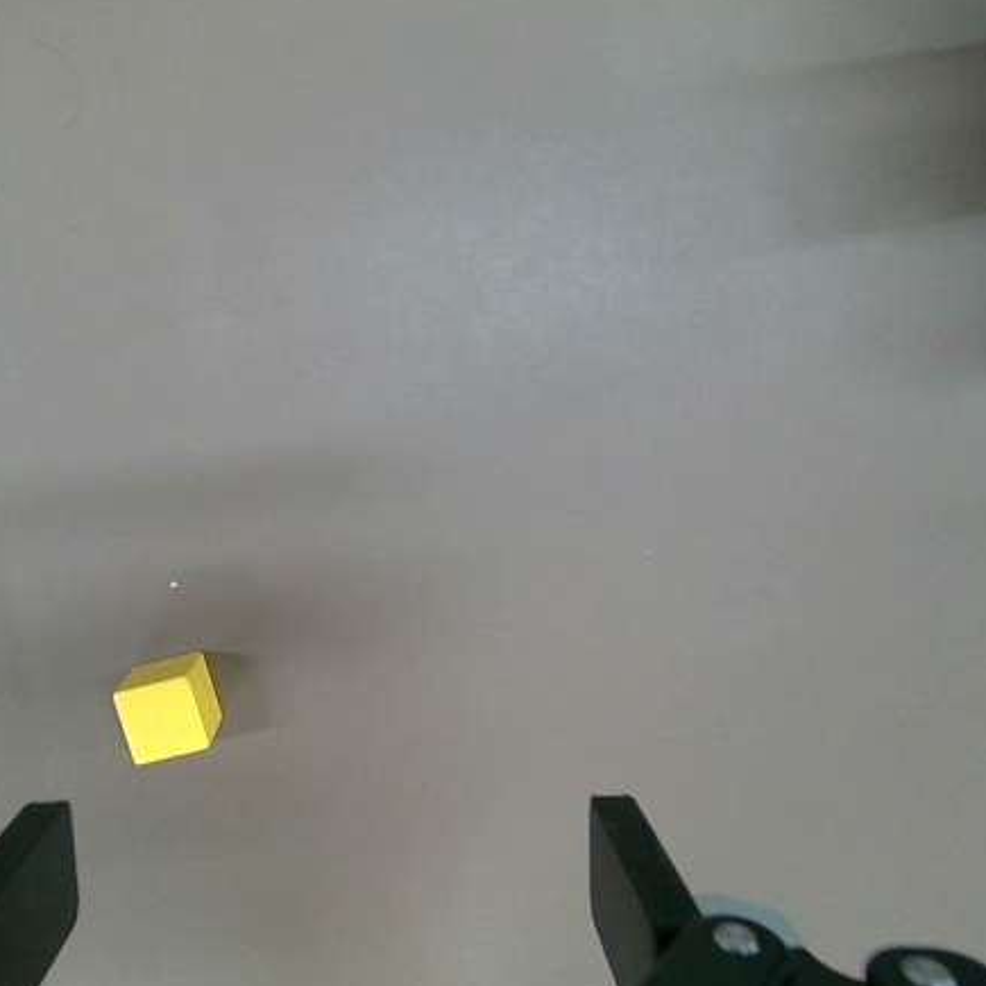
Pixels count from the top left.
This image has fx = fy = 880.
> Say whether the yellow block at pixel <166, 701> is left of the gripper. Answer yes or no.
yes
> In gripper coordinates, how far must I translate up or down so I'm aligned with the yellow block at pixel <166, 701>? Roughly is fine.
11 cm down
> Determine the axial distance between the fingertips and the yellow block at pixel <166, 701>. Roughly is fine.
36 cm
